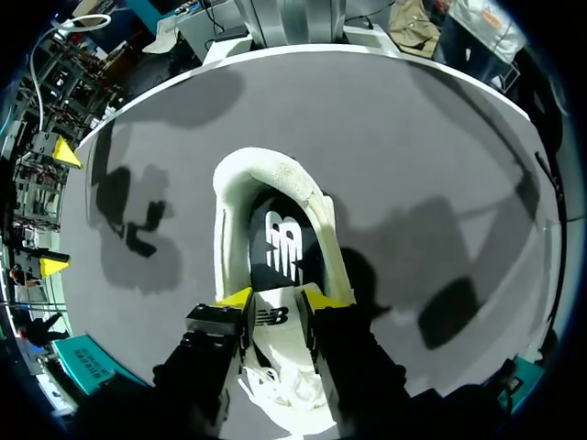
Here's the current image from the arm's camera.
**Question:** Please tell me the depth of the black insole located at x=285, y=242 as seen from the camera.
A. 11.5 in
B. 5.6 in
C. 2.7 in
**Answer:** B. 5.6 in

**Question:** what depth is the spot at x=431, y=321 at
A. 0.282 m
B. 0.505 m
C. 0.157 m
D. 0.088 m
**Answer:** C. 0.157 m

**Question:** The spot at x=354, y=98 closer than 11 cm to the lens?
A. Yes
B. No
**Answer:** B. No

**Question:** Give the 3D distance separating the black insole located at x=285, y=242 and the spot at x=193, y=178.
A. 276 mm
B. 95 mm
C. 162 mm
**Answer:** C. 162 mm

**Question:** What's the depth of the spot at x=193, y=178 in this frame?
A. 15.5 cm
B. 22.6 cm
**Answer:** B. 22.6 cm

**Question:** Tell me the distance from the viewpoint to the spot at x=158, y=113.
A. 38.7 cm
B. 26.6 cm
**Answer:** B. 26.6 cm

